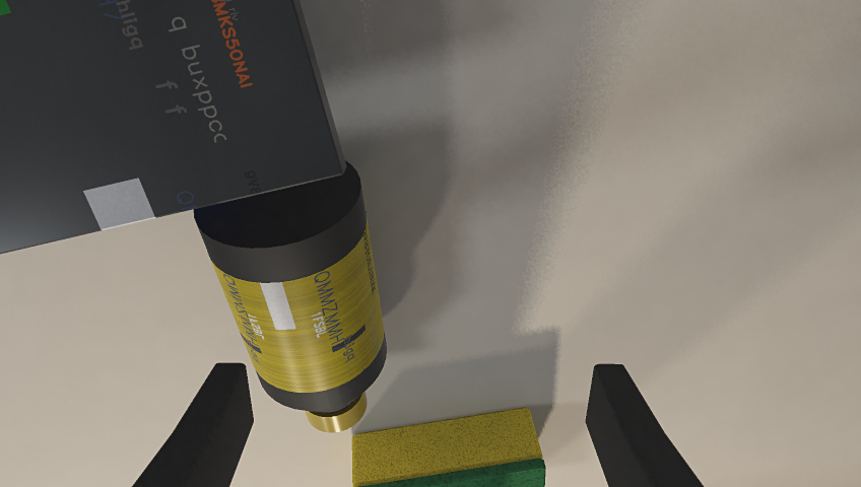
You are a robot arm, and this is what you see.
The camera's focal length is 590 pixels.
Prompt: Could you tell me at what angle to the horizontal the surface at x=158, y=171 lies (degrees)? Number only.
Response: 20

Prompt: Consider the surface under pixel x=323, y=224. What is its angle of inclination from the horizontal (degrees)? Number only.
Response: 89

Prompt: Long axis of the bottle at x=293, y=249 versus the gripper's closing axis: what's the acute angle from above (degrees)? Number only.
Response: 86

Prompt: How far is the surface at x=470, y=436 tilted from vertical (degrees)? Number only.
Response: 0

